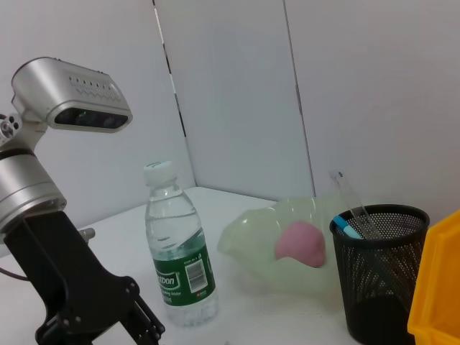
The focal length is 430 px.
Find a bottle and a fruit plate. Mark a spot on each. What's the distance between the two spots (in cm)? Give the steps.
Bottle: at (177, 251), depth ≈ 44.5 cm
Fruit plate: at (248, 241), depth ≈ 58.5 cm
Gap in the image plane ≈ 7.7 cm
Depth gap = 58.5 − 44.5 = 14.0 cm
Distance = √(gap in the image plane² + depth gap²) = √(7.7² + 14.0²) = 16.0 cm
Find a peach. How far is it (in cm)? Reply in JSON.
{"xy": [302, 241], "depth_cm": 52.7}
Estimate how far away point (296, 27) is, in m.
0.661
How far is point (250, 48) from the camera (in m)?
0.758
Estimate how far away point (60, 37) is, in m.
0.862
